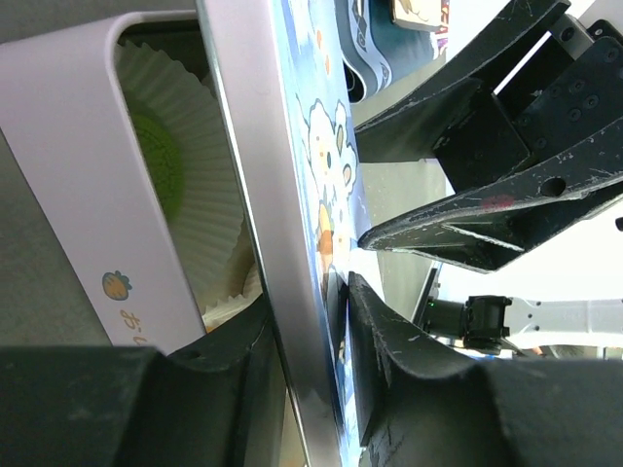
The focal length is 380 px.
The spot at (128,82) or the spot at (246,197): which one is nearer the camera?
the spot at (246,197)
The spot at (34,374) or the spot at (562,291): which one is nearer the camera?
the spot at (34,374)
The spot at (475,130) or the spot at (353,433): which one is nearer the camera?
the spot at (353,433)
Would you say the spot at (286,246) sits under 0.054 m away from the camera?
no
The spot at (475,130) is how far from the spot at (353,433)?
0.169 m
